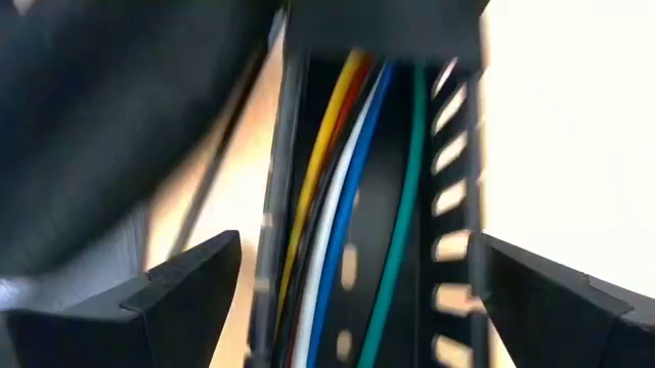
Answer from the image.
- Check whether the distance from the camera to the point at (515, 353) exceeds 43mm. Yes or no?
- yes
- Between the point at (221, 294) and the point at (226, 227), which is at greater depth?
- the point at (226, 227)
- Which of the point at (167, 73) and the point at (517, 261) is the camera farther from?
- the point at (167, 73)
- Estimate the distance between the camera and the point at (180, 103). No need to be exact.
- 115mm
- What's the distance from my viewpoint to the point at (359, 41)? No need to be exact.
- 85mm
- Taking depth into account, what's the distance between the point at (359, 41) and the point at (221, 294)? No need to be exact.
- 75mm
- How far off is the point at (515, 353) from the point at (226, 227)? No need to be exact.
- 95mm
